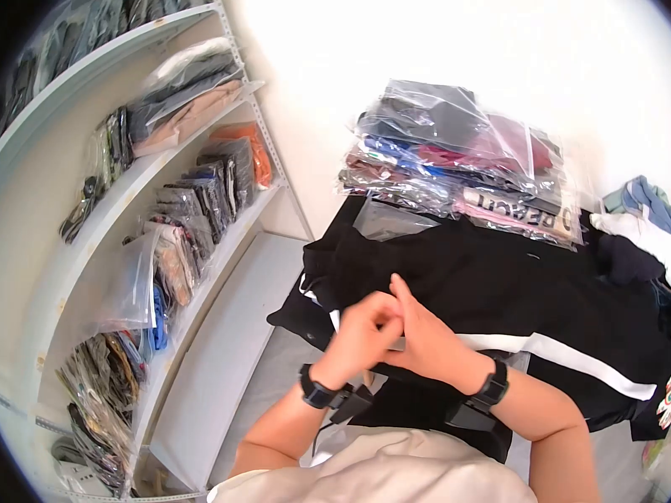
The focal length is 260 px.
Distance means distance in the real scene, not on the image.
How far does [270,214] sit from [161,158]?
85.1 centimetres

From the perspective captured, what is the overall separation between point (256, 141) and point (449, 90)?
2.288 ft

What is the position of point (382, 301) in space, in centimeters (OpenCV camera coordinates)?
(6.0, 6.3, 32.1)

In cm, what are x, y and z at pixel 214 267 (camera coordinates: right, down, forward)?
(-39.4, 5.0, 77.4)

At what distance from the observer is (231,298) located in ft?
4.140

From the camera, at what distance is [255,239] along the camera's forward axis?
59.07 inches

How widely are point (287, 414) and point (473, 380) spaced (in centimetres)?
25.0

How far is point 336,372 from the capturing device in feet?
0.966

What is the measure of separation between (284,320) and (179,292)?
410 mm

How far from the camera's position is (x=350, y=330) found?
1.017 ft

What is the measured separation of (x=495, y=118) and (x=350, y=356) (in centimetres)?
56.6

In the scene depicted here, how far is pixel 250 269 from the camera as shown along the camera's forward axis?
1.353m

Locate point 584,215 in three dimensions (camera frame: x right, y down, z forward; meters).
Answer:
(0.678, -0.110, 0.453)

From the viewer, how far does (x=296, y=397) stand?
11.73 inches

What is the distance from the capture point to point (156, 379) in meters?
0.575

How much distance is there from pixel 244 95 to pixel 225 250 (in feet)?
1.804

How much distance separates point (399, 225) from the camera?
55.1 cm

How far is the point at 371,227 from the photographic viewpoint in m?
0.555
